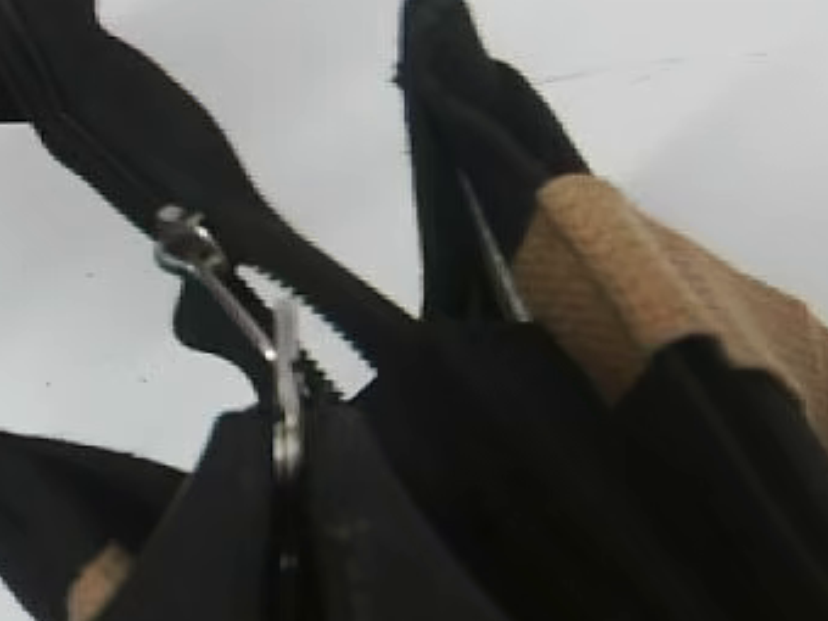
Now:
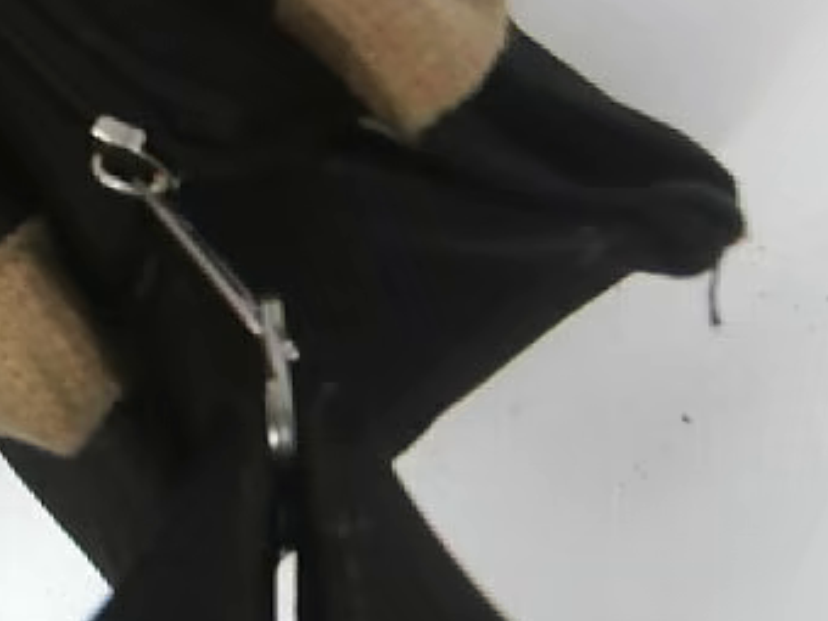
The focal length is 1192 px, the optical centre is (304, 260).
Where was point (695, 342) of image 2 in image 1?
out of view
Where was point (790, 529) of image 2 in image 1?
out of view
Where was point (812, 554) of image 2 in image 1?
out of view
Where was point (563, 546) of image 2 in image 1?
out of view
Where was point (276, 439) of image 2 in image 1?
on the gripper
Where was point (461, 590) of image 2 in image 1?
on the gripper
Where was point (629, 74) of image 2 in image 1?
out of view
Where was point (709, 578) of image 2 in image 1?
out of view
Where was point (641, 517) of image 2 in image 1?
out of view
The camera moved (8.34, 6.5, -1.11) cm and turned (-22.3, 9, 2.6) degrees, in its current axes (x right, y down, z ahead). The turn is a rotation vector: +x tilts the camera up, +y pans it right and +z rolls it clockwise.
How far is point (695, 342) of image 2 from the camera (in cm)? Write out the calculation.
In image 1: out of view, so can't triangulate
Depth ~ 31.7 cm
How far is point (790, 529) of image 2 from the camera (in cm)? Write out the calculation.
In image 1: out of view, so can't triangulate
Depth ~ 31.6 cm
